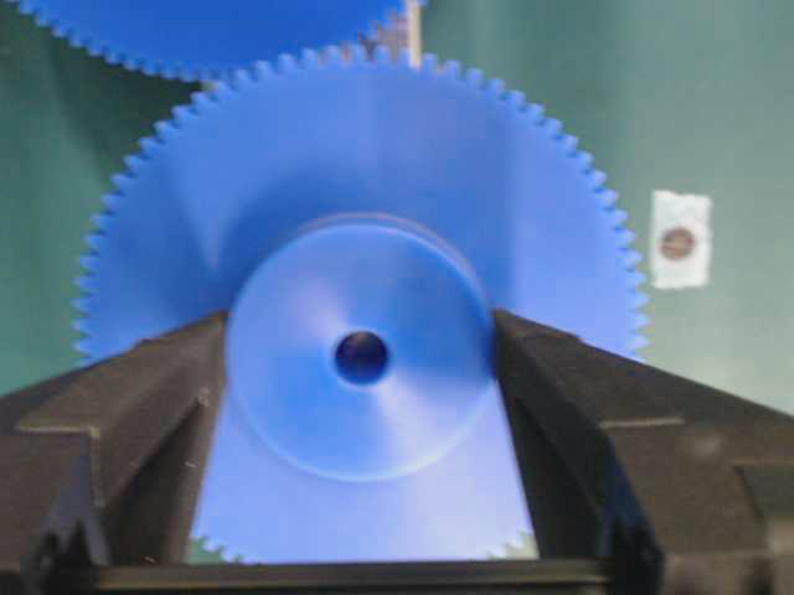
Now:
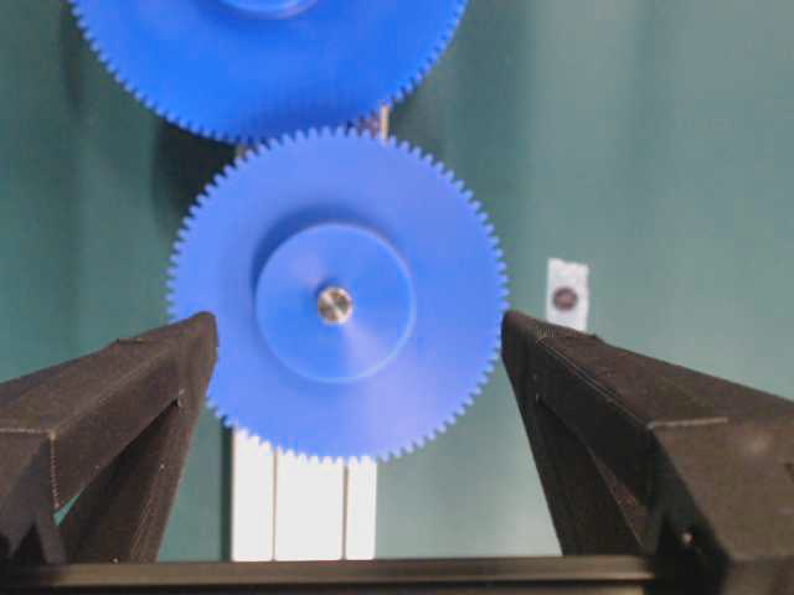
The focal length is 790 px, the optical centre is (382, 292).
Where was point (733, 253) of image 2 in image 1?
out of view
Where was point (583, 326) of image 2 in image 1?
[701, 278]
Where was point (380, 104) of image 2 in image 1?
[405, 5]
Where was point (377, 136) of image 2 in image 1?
[406, 66]
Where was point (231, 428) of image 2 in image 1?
hidden
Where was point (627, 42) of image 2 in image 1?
out of view
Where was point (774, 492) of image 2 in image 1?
on the gripper
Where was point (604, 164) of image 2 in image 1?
[737, 48]
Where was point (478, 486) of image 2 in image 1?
hidden
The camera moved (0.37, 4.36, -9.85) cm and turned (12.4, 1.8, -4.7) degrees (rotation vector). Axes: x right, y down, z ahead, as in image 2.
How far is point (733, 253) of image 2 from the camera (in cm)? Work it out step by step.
In image 1: out of view, so can't triangulate
Estimated depth ≈ 34.5 cm
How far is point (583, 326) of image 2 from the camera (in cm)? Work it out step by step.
In image 1: (701, 278)
Lens distortion: small
Without the rotation = (701, 278) rotated by (-12.4, -1.8, 4.7) degrees = (672, 476)
Parallax in y = 476 − 326 = 150 px
Pixels from centre = 476 − 292 = 184 px
Depth = (focal length × move down − pixels from centre × move ahead) / parallax = (790 × 4.36 − 184 × (-9.85)) / 150 = (3444.4 − (-1812.4)) / 150 = 5256.8 / 150 = 35.0 cm
